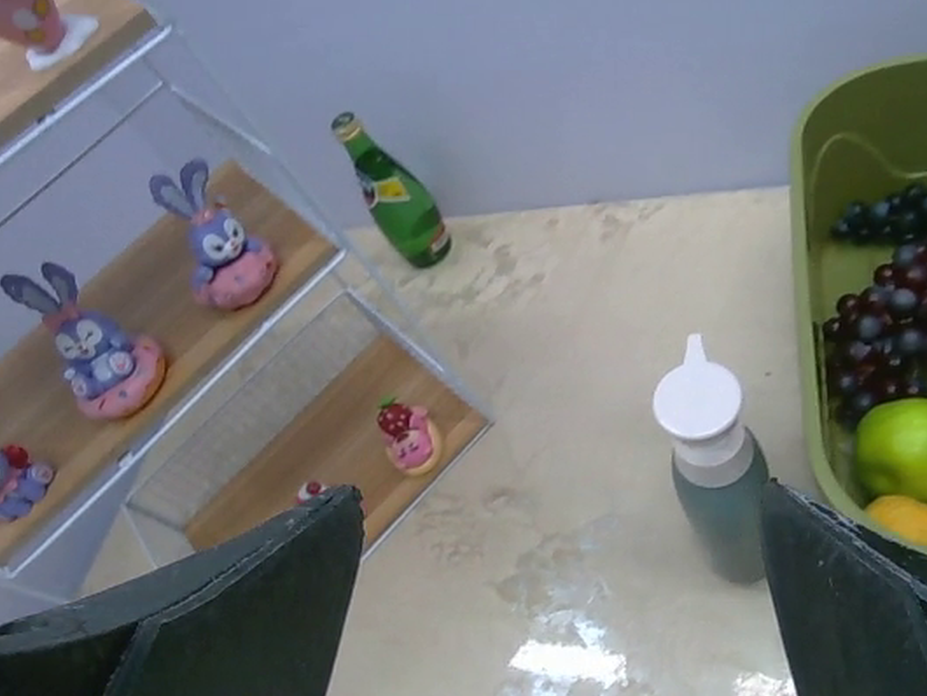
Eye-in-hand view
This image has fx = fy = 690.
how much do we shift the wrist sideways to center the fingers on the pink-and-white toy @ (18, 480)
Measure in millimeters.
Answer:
Left: 324 mm.
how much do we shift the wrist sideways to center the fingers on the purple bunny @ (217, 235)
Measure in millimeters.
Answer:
Left: 207 mm.
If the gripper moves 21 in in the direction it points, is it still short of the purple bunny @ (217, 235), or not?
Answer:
No.
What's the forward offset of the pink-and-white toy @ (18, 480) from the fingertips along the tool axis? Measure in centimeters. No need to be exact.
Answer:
15 cm.
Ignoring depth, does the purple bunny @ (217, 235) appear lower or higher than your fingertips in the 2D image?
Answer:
Higher.
